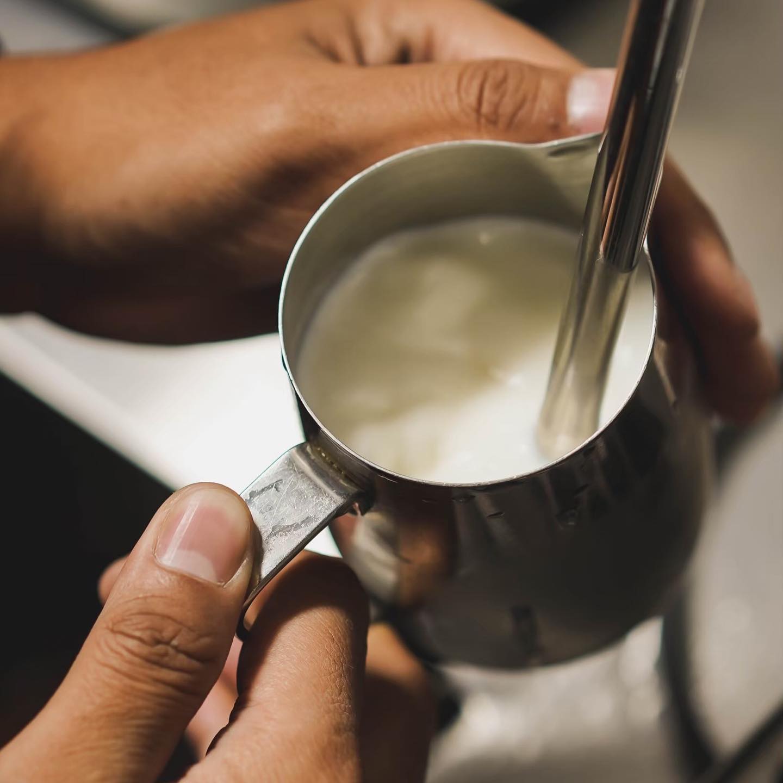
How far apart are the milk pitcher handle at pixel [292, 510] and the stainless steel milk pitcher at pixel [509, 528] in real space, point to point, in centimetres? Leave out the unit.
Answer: 4.0
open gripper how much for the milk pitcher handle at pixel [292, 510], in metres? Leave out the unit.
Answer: 0.016
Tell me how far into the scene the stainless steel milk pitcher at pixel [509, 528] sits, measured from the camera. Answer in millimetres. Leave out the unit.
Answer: 260
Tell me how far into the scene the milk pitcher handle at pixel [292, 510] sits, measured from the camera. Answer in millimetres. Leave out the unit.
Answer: 258
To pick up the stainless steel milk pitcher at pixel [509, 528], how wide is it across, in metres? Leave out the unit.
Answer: 0.093
